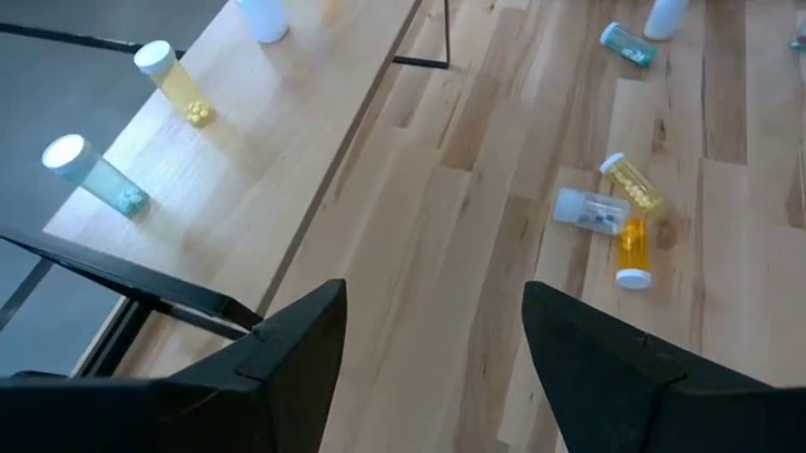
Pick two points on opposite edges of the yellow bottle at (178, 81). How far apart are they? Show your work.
True size ≈ 2.3 cm
Endpoints: (165, 94), (187, 74)
Size in the image = sqrt((187 - 165)^2 + (94 - 74)^2) = 30 px
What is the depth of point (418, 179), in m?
0.46
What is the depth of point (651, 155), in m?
0.43
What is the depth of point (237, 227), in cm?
27.9
